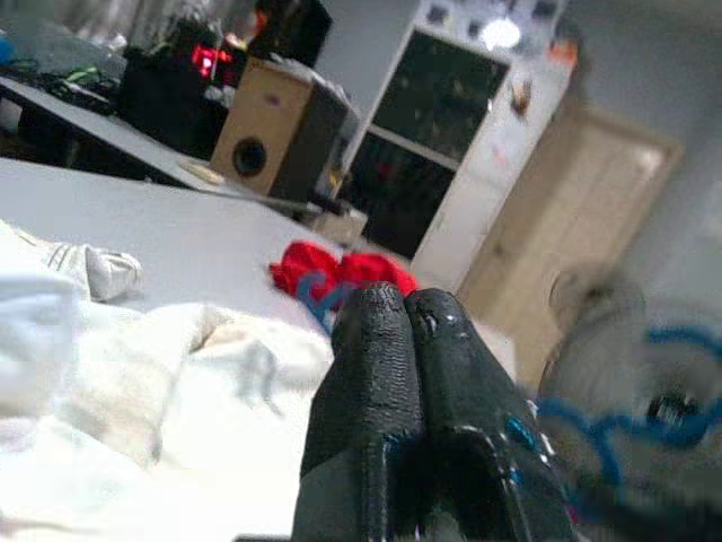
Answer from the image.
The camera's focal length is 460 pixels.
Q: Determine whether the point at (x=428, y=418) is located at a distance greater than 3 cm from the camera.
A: Yes.
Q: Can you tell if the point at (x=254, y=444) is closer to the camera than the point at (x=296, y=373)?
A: Yes.
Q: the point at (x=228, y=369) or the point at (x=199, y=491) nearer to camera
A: point at (x=199, y=491)
